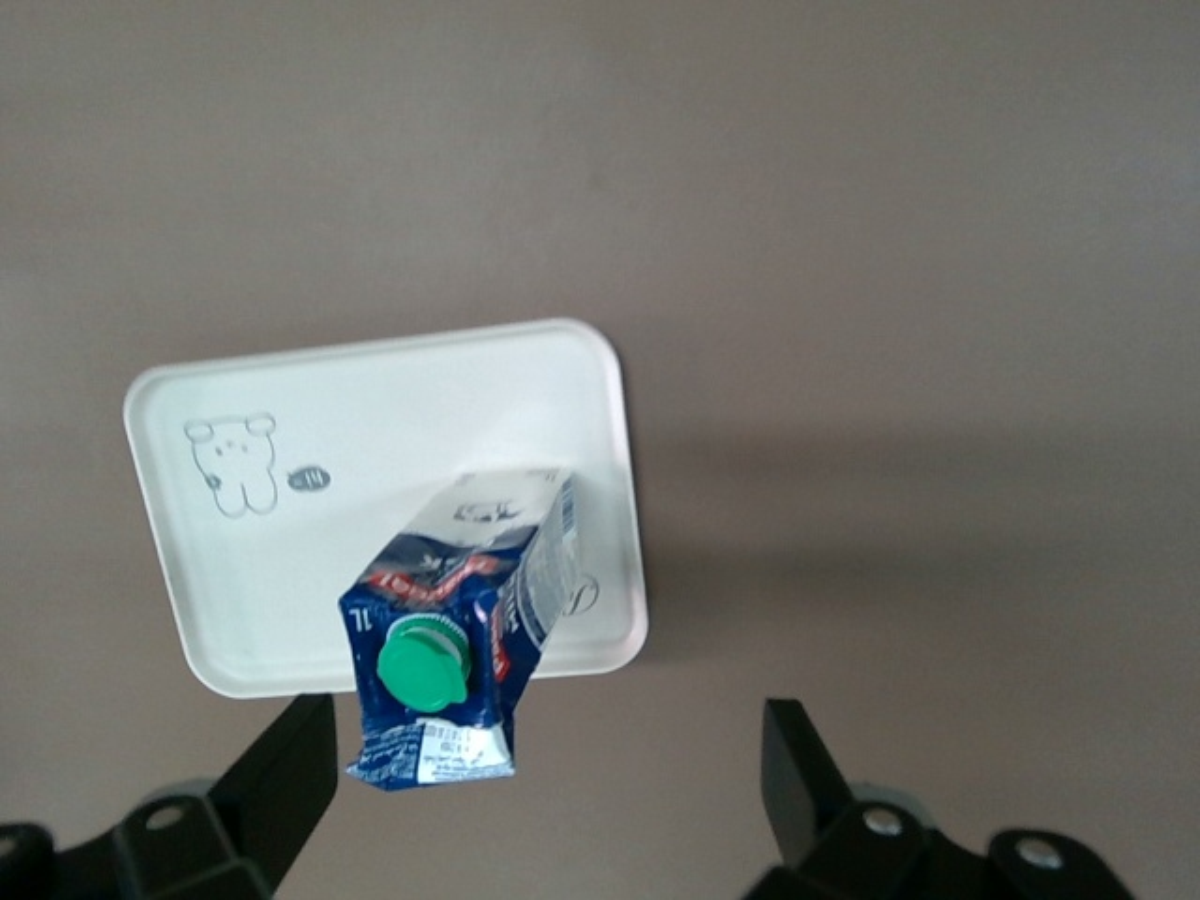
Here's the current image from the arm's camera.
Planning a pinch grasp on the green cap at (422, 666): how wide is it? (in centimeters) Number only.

3.3

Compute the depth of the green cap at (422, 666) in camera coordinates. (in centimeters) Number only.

25.6

